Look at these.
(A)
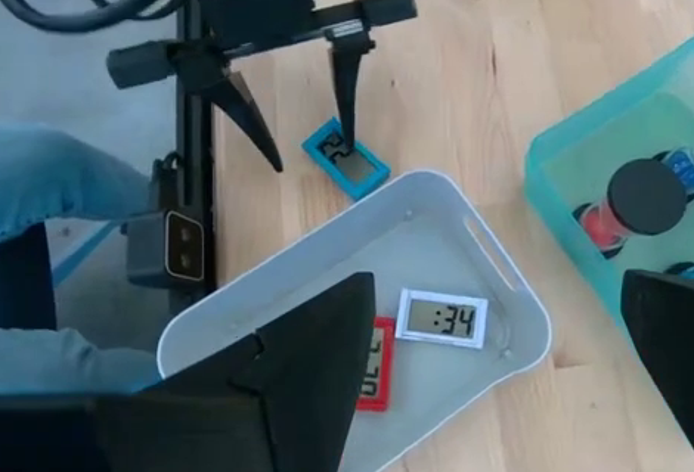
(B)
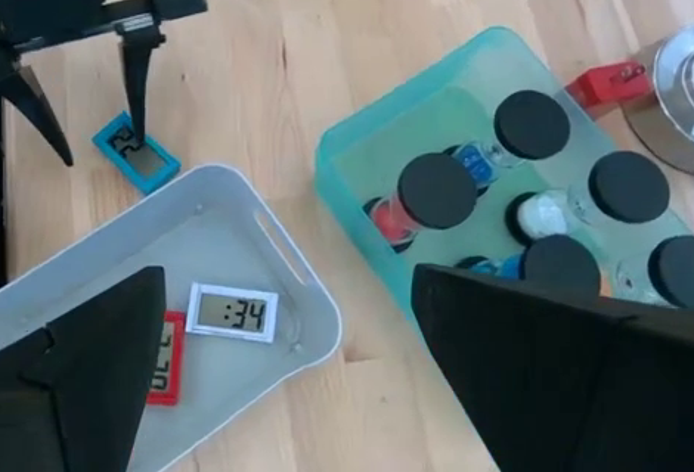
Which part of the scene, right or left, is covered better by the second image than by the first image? Right.
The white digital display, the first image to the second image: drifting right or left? Left.
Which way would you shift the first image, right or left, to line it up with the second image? Left.
